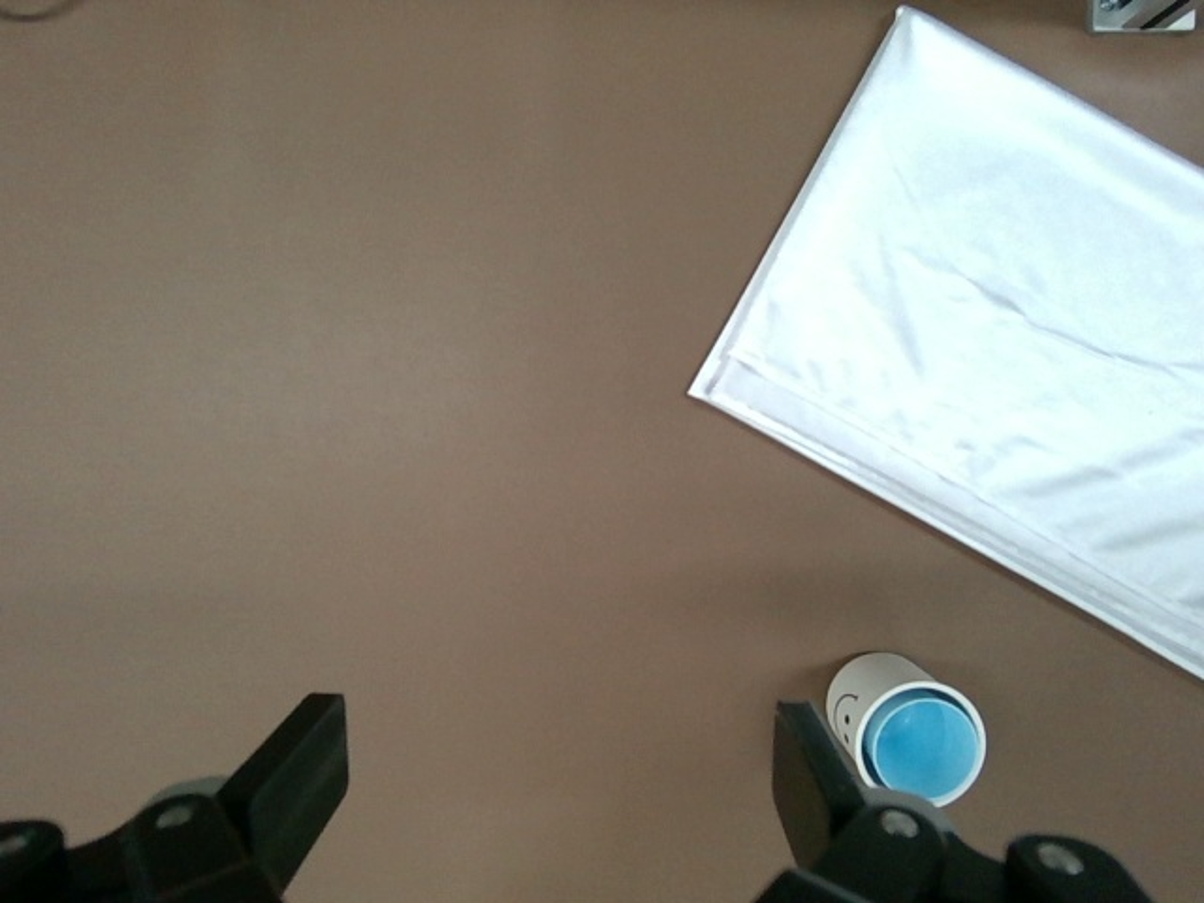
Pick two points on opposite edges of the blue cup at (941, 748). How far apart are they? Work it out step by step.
Actual size ~ 8.4 cm
Opposite edges: (868, 725), (981, 762)
Size in pixels = sqrt((981 - 868)**2 + (762 - 725)**2) = 119 px
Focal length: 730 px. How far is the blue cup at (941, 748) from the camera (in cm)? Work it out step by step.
Distance = focal length * actual size / size in pixels = 730 * 8.4 / 119 = 51.5 cm
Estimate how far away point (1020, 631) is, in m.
0.60
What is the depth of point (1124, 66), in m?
0.58
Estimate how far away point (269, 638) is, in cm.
60.1
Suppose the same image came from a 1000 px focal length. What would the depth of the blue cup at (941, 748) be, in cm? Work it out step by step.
Distance = focal length * actual size / size in pixels = 1000 * 8.4 / 119 = 70.6 cm
